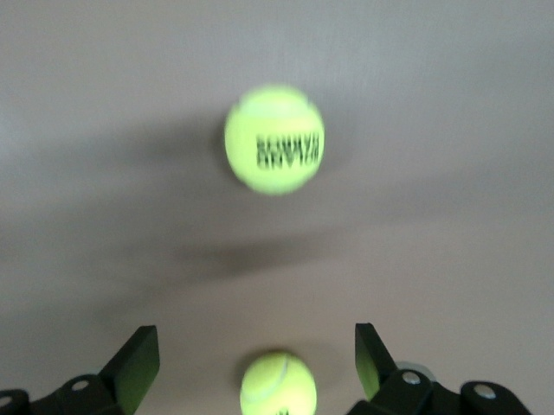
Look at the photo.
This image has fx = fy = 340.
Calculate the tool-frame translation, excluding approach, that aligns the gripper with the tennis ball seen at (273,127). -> It's 0.3 inches to the right and 4.0 inches up.
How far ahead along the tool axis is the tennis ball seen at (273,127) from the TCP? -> 1.7 inches in the pointing direction.
